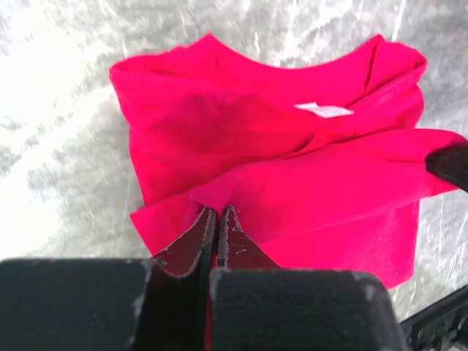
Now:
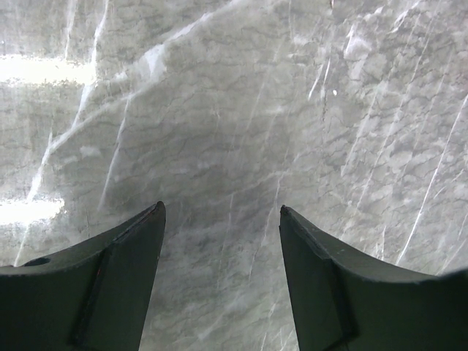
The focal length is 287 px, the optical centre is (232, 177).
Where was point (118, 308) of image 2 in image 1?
on the gripper
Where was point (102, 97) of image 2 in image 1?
out of view
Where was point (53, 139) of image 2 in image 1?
out of view
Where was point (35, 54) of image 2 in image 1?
out of view
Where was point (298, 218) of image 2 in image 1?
on the gripper
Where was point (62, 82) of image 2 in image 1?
out of view
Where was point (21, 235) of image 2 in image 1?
out of view
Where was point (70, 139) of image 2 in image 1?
out of view
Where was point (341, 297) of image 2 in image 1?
on the gripper
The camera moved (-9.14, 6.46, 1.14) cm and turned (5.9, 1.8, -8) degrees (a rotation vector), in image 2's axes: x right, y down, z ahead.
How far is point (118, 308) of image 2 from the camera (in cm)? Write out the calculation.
Same point in image 1: it moves with the camera, so can't triangulate
Estimated depth ≈ 9.2 cm
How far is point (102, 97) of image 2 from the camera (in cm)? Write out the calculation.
Same point in image 1: out of view, so can't triangulate
Estimated depth ≈ 13.9 cm
